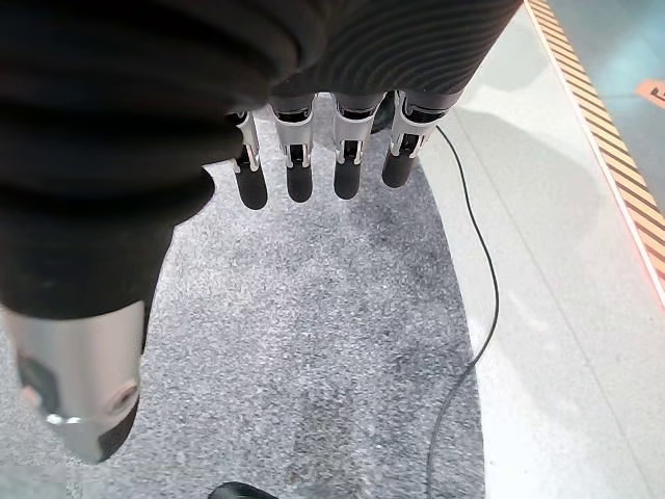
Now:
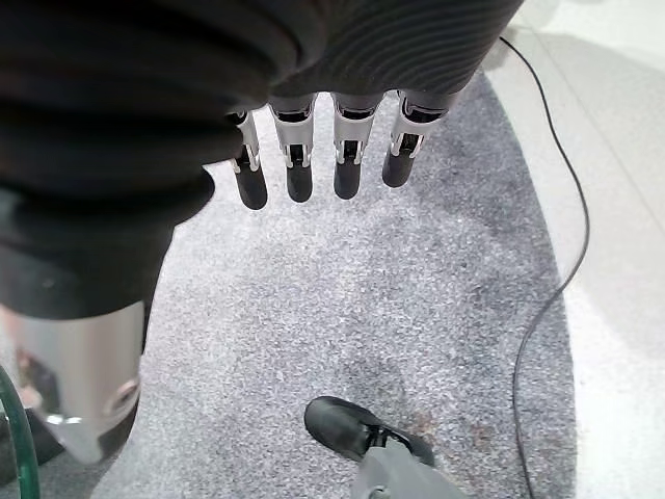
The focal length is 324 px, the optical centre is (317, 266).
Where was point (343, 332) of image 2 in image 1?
[259, 404]
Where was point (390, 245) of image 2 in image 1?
[317, 307]
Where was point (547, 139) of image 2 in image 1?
[463, 215]
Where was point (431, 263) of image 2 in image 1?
[356, 329]
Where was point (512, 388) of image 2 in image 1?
[427, 469]
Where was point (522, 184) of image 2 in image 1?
[441, 256]
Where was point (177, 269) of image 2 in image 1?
hidden
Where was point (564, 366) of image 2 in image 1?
[476, 445]
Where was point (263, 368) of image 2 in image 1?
[161, 449]
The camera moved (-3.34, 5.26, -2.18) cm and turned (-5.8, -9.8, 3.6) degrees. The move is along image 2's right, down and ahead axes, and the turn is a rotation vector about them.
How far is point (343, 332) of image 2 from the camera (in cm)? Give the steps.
Same point in image 1: (259, 404)
Lens distortion: small
Corrected for the turn = (259, 404) rotated by (5.8, 9.8, -3.6) degrees = (323, 367)
Shift in y = 367 - 332 = 35 px
Pixels from centre = 367 - 266 = 101 px
Depth = (focal length × move down - pixels from centre × move ahead) / shift = (324 × 5.26 - 101 × (-2.18)) / 35 = (1704.24 - (-220.18)) / 35 = 1924.42 / 35 = 55.0 cm
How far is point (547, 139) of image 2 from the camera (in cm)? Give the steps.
Same point in image 1: (463, 215)
Lens distortion: small
Corrected for the turn = (463, 215) rotated by (5.8, 9.8, -3.6) degrees = (536, 161)
Shift in y = 161 - 139 = 22 px
Pixels from centre = 161 - 266 = -105 px
Depth = (focal length × move down - pixels from centre × move ahead) / shift = (324 × 5.26 - (-105) × (-2.18)) / 22 = (1704.24 - 228.9) / 22 = 1475.34 / 22 = 67.1 cm
